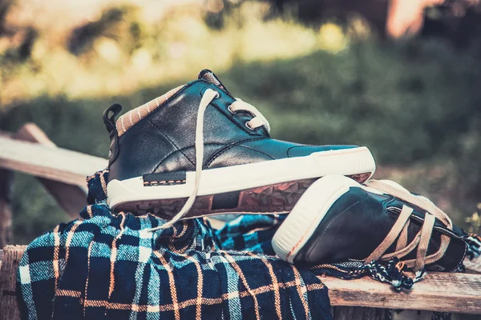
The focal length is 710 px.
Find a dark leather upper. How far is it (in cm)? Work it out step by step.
Location: (179, 138)
Opposite edges: (111, 145), (349, 147)
Span in pixels = √((349 − 111)² + (147 − 145)²) = 238 px
True span ≈ 25.4 cm
Distance = focal length × true span ÷ span in pixels = 710 × 25.4 ÷ 238 = 75.8 cm
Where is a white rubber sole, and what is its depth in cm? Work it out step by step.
Location: (247, 175)
Opposite edges: (110, 197), (372, 158)
Span in pixels = √((372 − 110)² + (197 − 158)²) = 265 px
True span ≈ 28.2 cm
Distance = focal length × true span ÷ span in pixels = 710 × 28.2 ÷ 265 = 75.6 cm
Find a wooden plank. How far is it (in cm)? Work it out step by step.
Location: (55, 187)
Opposite edges: (25, 124), (78, 214)
Span in pixels = √((78 − 25)² + (214 − 124)²) = 104 px
True span ≈ 15.4 cm
Distance = focal length × true span ÷ span in pixels = 710 × 15.4 ÷ 104 = 105.1 cm
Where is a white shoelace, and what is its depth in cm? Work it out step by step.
Location: (200, 145)
Opposite edges: (163, 228), (238, 100)
Span in pixels = √((238 − 163)² + (228 − 100)²) = 148 px
True span ≈ 16.2 cm
Distance = focal length × true span ÷ span in pixels = 710 × 16.2 ÷ 148 = 77.7 cm
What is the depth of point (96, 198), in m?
0.796
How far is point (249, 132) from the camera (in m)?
0.783
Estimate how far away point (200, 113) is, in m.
0.749
